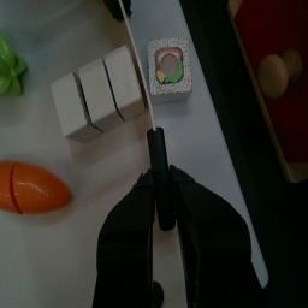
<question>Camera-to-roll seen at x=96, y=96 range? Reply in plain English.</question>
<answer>6.3 in from the camera.</answer>
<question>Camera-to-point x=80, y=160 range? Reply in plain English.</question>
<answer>8.3 in from the camera.</answer>
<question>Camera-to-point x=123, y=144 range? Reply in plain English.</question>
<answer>8.2 in from the camera.</answer>
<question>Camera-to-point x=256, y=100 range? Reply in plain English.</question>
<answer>7.9 in from the camera.</answer>
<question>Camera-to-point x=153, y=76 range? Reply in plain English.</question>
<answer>7.0 in from the camera.</answer>
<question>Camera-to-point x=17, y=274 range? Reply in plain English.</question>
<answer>8.2 in from the camera.</answer>
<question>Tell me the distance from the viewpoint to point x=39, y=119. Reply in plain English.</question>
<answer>The camera is 8.5 in from point x=39, y=119.</answer>
